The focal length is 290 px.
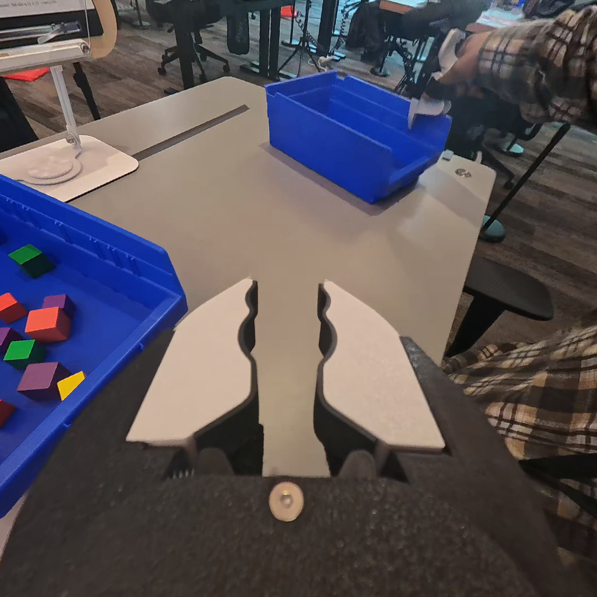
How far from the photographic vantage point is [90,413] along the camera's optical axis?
0.065m

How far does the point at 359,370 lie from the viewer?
0.081m

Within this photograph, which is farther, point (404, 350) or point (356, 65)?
point (356, 65)

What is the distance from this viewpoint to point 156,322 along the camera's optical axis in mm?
262

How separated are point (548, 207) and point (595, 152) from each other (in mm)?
1438

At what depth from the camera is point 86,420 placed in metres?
0.063

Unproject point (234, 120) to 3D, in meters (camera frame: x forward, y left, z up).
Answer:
(0.660, 0.151, 0.408)

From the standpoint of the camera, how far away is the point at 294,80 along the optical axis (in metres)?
0.548

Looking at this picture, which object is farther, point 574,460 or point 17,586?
point 574,460

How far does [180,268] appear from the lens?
37.2 cm

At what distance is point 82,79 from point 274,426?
4.926 feet

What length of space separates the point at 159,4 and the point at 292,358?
132.29 inches

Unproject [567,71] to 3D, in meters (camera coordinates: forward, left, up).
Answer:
(0.373, -0.331, 0.280)

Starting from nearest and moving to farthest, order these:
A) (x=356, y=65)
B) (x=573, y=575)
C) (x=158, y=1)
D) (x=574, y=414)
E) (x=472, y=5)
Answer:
(x=573, y=575) < (x=574, y=414) < (x=472, y=5) < (x=158, y=1) < (x=356, y=65)

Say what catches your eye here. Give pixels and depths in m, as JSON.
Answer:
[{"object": "empty blue plastic bin", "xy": [336, 138], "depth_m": 0.481}, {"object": "grey desk", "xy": [229, 219], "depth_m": 0.445}]

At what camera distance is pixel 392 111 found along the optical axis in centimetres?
58.3

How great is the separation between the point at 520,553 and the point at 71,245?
398 millimetres

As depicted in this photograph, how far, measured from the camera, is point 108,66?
2676 millimetres
